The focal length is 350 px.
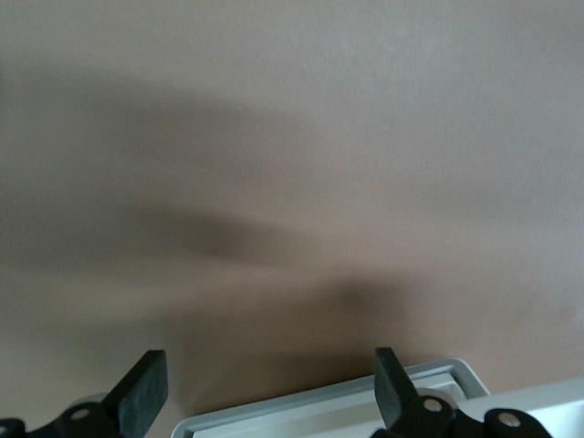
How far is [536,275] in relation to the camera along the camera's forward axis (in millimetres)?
310

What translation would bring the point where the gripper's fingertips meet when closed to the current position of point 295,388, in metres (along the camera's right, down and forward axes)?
(0.011, 0.098, 0.178)

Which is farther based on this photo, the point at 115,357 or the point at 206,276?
the point at 115,357

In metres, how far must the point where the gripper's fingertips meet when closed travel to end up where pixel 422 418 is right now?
0.081

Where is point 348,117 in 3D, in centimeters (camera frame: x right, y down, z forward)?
(3.7, -7.4, 24.9)

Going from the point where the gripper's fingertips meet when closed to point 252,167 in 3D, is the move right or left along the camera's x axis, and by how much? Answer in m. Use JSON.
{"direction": "left", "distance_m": 0.021}

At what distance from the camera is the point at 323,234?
281 millimetres

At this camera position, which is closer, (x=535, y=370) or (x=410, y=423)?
(x=410, y=423)

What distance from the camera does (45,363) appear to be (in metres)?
0.311

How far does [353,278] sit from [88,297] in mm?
221

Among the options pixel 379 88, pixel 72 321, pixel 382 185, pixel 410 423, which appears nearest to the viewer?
pixel 410 423

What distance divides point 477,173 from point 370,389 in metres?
0.215

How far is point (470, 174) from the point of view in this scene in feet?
0.888

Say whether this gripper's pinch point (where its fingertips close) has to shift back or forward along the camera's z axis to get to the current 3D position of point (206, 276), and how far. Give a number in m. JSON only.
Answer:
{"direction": "forward", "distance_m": 0.124}

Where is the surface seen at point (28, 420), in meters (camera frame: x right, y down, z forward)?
(-0.252, 0.187, 0.334)

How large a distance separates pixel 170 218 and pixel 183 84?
9.7 centimetres

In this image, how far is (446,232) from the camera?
0.288m

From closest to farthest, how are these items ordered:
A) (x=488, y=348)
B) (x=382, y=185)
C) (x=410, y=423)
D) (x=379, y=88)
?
(x=410, y=423)
(x=379, y=88)
(x=382, y=185)
(x=488, y=348)

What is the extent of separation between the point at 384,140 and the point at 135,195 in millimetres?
187

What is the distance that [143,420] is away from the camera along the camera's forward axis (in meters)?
0.128

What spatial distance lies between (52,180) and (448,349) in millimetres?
364

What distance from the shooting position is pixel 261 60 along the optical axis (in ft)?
0.758

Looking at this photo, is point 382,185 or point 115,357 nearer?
point 382,185

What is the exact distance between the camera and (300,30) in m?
0.226

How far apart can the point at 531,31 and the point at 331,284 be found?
23.0 cm

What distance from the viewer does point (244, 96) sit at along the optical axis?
0.239 m

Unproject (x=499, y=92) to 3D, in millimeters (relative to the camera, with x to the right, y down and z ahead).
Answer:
(145, -93, 249)
